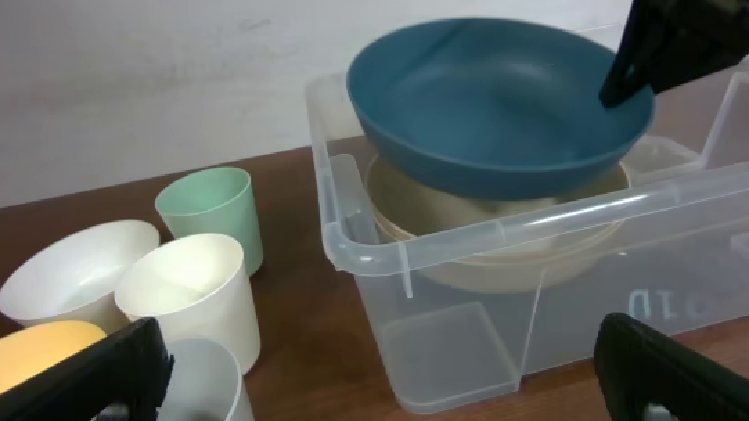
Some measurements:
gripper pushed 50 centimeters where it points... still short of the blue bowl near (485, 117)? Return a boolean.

False

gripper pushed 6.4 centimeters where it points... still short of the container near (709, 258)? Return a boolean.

True

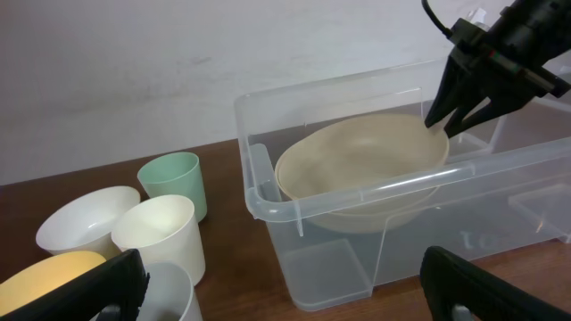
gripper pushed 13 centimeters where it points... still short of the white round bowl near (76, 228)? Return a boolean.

True

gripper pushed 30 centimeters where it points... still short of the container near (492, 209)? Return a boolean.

False

